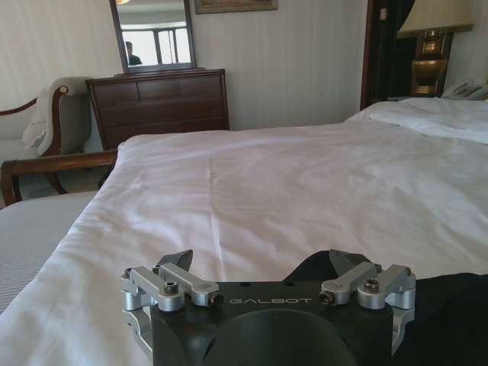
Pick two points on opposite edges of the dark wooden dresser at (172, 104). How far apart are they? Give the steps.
Actual size ≈ 111.7 cm
Endpoints: (96, 114), (226, 97)
Size in the image = sqrt((226 - 96)^2 + (114 - 97)^2) = 131 px
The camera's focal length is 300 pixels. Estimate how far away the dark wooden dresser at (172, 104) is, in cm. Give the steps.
Depth = focal length * actual size / size in the image = 300 * 111.7 / 131 = 255.8 cm
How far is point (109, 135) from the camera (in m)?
2.59
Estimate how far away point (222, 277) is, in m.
0.39
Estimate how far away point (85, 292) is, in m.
0.39
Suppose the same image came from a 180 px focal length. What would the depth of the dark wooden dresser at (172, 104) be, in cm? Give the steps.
Depth = focal length * actual size / size in the image = 180 * 111.7 / 131 = 153.5 cm
